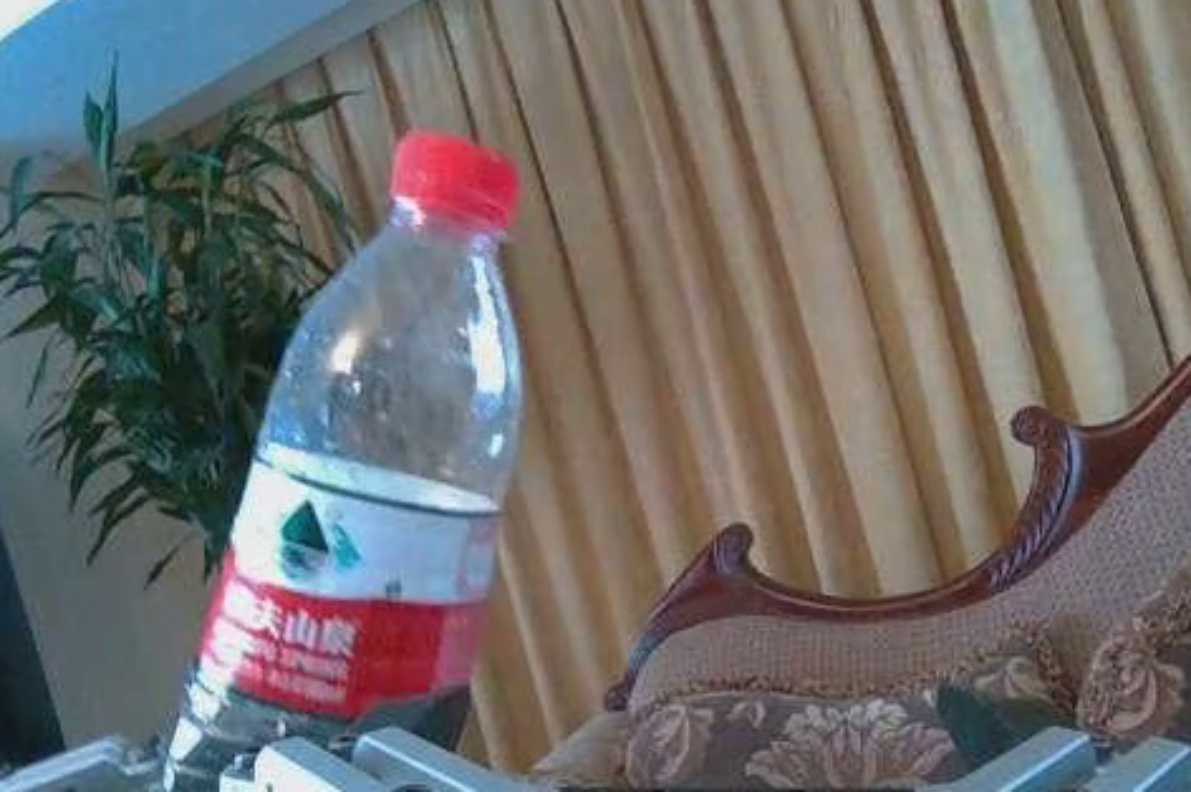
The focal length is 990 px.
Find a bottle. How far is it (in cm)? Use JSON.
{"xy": [352, 594], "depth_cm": 23.7}
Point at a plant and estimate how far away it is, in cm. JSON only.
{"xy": [167, 278], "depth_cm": 196.0}
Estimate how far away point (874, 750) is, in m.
1.49
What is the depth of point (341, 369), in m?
0.24
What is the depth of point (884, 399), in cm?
221.3
